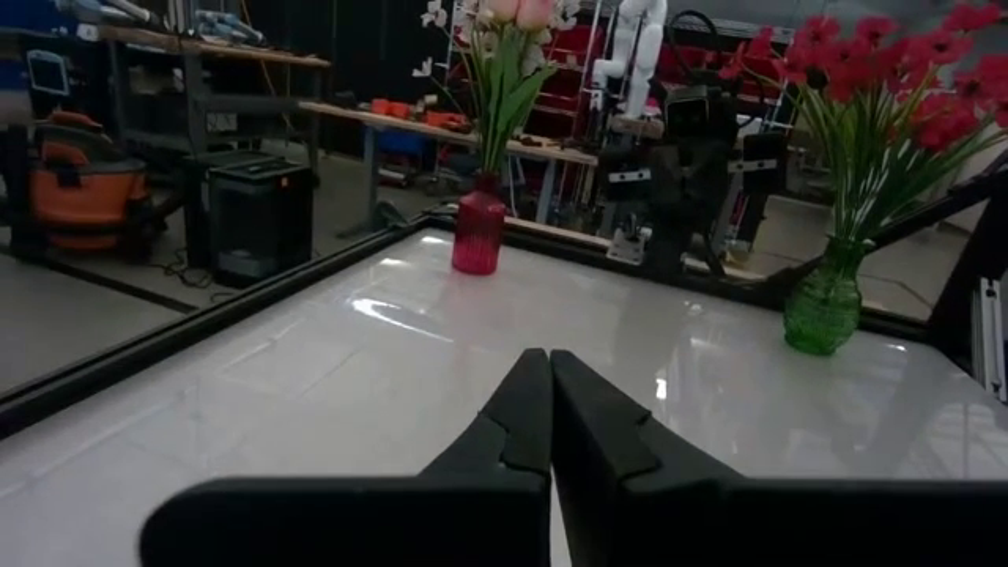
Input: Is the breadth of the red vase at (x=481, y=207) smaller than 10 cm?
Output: Yes
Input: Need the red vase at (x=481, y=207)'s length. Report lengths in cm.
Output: About 12.5 cm
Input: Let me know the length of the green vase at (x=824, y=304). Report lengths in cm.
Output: About 13.2 cm
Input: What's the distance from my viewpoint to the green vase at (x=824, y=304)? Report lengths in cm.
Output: About 55.5 cm
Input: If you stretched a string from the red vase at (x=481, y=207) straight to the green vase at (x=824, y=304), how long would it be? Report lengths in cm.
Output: About 40.3 cm
